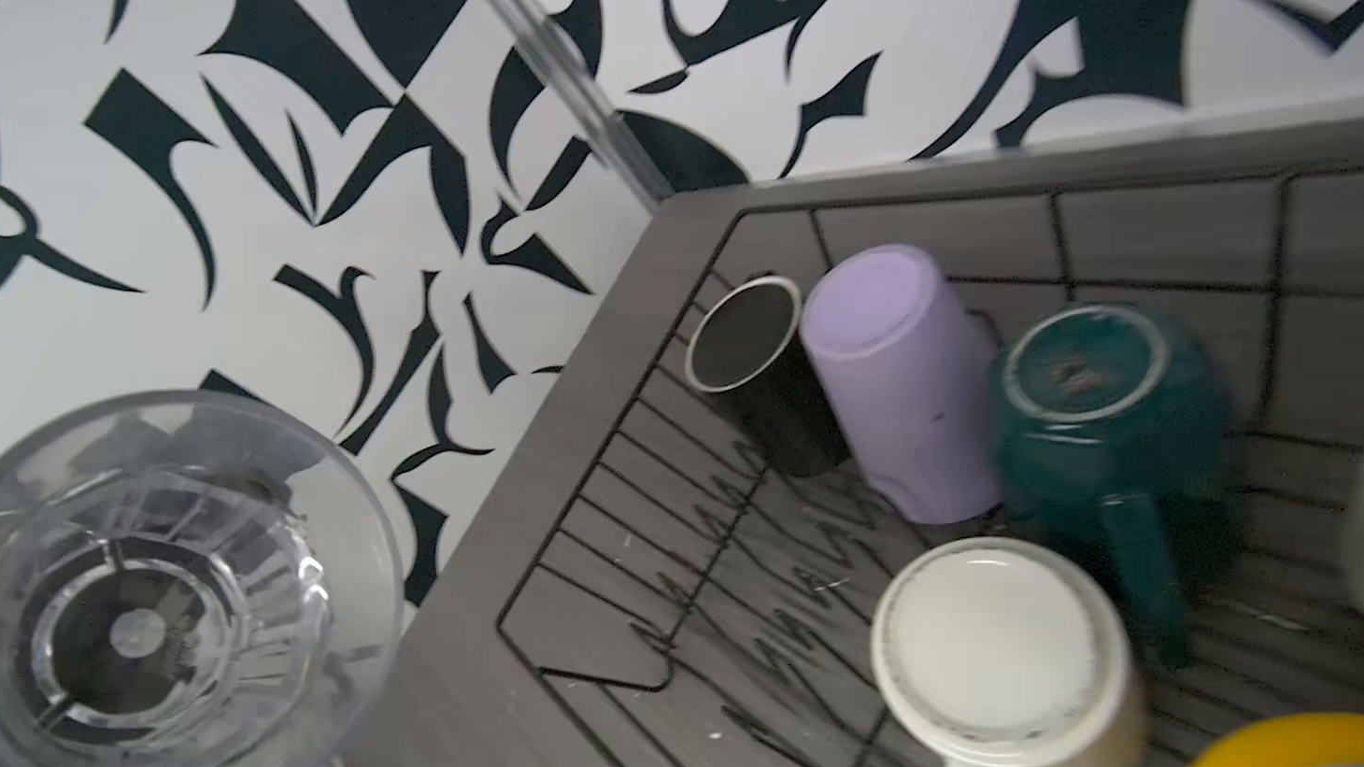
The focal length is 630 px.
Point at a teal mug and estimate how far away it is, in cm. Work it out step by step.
Location: (1115, 458)
Edge pixels: (1100, 303), (1134, 643)
Size in pixels = √((1134 - 1100)² + (643 - 303)²) = 342 px
True size ≈ 12.1 cm
Depth = focal length × true size / size in pixels = 630 × 12.1 / 342 = 22.3 cm
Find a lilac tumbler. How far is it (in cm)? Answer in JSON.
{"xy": [898, 348], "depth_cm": 26.6}
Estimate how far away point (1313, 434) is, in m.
0.282
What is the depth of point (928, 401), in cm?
28.4
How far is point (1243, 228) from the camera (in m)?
0.343
